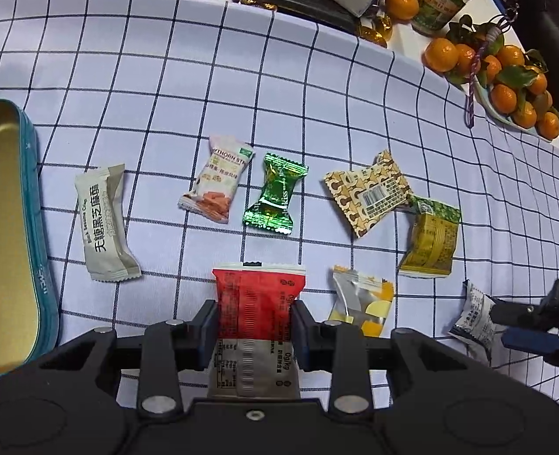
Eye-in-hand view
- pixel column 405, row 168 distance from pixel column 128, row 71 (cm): 25.7
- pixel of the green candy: column 275, row 194
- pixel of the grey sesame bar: column 105, row 222
